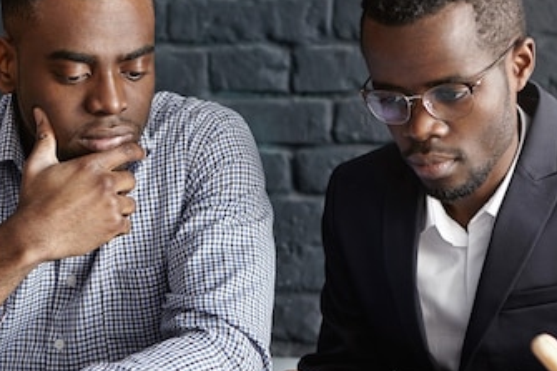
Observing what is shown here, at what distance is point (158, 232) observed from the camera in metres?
2.21

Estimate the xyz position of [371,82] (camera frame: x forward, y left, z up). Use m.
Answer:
(2.03, -0.14, 0.16)

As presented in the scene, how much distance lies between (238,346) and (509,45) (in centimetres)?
62

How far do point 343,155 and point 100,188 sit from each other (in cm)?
72

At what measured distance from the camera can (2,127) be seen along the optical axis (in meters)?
2.31

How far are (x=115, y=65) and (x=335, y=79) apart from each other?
65 centimetres

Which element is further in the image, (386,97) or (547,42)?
(547,42)

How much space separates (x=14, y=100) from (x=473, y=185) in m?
0.83

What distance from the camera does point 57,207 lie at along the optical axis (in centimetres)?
202

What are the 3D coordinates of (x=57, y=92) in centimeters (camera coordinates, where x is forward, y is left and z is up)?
(213, 36, 15)

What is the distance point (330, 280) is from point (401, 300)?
0.20m

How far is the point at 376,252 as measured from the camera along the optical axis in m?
2.16

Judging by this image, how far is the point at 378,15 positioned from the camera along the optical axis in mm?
1997

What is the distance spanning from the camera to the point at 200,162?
88.4 inches

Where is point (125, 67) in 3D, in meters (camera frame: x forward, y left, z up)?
(2.13, 0.25, 0.19)

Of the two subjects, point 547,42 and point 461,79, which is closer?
point 461,79

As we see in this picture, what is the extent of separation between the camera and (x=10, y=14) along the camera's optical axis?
7.32 ft

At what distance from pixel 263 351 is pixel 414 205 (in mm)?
339

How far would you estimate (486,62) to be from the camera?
1986mm

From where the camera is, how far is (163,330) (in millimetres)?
2097
